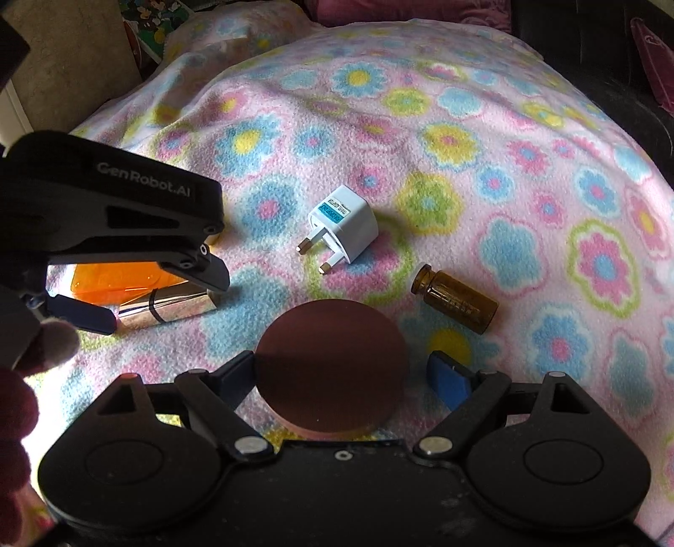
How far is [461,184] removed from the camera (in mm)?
221

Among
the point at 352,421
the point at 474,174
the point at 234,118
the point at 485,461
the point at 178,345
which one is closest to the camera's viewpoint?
the point at 485,461

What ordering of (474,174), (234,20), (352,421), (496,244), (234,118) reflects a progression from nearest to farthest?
(352,421)
(496,244)
(474,174)
(234,118)
(234,20)

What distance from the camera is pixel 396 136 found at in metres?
0.242

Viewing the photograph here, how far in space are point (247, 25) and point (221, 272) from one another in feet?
2.101

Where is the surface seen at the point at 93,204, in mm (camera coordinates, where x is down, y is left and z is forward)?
(-21, 70, 65)

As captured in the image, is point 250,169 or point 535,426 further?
point 250,169

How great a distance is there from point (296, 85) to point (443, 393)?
32.3cm

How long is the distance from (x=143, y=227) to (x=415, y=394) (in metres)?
0.136

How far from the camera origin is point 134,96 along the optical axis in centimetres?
36.2

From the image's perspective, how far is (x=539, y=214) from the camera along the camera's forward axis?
7.76 inches

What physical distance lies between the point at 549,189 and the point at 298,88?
0.264 m

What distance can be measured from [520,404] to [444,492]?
0.054 meters

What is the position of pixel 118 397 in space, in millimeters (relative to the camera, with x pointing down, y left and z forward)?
(34, 64, 67)

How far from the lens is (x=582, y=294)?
6.37 inches

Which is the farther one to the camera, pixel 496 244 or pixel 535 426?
pixel 496 244

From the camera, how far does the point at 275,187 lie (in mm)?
227

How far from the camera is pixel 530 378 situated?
144 millimetres

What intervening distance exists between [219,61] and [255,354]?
522 mm

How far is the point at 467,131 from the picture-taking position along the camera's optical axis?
0.802 feet

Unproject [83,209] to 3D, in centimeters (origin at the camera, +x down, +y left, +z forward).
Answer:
(-2.0, 7.6, 6.5)

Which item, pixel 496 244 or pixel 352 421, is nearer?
pixel 352 421

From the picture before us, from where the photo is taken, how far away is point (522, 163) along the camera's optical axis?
218 mm
